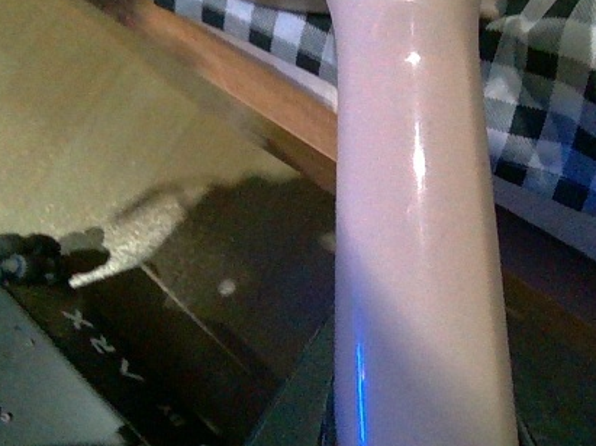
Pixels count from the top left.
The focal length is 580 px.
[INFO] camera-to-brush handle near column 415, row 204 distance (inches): 3.0
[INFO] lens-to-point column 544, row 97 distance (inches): 6.8
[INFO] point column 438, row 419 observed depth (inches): 2.7
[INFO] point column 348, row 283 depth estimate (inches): 3.1
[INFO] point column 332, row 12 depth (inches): 3.7
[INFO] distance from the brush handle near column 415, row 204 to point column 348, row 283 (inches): 0.6
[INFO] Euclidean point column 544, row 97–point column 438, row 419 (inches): 5.3
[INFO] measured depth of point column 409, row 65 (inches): 3.2
